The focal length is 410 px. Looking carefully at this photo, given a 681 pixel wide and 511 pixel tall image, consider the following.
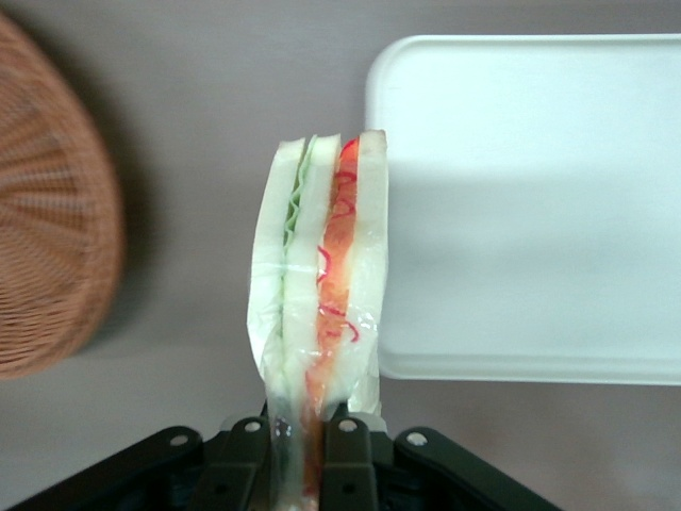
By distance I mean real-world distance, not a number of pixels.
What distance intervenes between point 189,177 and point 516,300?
0.917 feet

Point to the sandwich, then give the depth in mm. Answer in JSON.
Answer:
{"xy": [320, 289], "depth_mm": 131}

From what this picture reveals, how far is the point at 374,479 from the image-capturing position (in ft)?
0.29

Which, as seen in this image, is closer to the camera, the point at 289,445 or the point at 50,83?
the point at 289,445

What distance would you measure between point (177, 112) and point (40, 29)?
103 mm

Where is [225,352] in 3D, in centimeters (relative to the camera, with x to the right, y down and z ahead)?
(-10.7, 8.3, 37.2)

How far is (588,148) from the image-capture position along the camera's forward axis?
0.970 ft

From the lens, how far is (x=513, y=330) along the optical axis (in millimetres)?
349

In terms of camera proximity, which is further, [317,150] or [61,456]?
[61,456]

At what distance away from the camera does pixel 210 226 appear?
1.084 feet

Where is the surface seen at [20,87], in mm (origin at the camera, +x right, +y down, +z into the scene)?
(-223, -120, 285)

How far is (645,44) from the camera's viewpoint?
27.2 centimetres

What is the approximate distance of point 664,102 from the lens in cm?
28.4

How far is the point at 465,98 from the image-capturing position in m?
0.29

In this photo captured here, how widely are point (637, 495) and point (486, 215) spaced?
0.33 meters

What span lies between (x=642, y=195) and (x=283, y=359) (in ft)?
1.02

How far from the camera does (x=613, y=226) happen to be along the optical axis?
314mm
